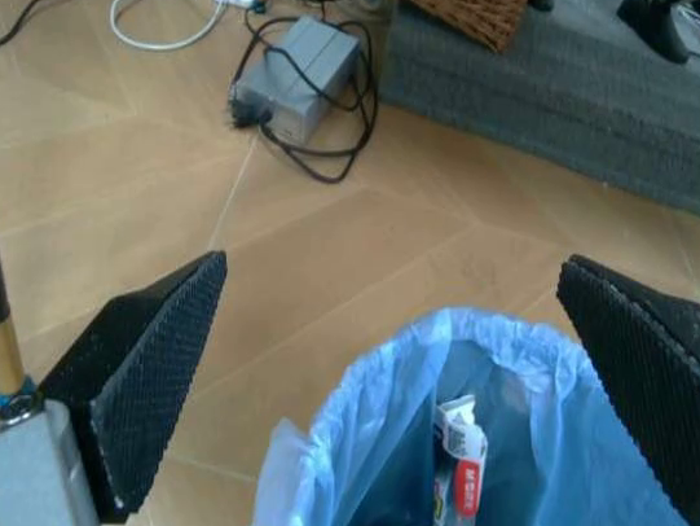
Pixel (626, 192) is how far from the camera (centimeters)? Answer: Pixel (626, 192) sits 81.6 cm from the camera.
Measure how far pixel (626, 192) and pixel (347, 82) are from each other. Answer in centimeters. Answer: Pixel (347, 82) lies at a distance from pixel (626, 192) of about 58.2 cm.
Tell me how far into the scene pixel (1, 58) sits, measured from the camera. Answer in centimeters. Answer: Along the camera's viewing axis, pixel (1, 58) is 70.8 cm out.
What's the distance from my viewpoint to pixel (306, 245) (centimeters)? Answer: The distance from the camera to pixel (306, 245) is 60.5 cm.
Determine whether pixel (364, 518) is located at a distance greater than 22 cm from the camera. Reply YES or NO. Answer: YES
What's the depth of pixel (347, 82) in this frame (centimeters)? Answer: From where the picture was taken, pixel (347, 82) is about 83.0 cm away.
